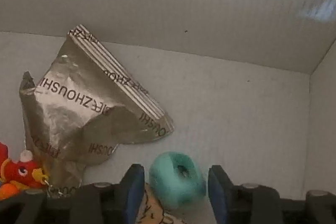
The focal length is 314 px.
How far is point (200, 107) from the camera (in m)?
0.210
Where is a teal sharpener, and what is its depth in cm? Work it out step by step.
Position in the image: (178, 184)
Edge pixels: (160, 154), (189, 203)
Apparent span = √((189 - 160)² + (203 - 154)²) = 57 px
Actual span ≈ 3.3 cm
Depth = focal length × actual span / apparent span = 314 × 3.3 / 57 = 18.2 cm
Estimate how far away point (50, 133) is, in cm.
16.7
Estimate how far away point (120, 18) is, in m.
0.204
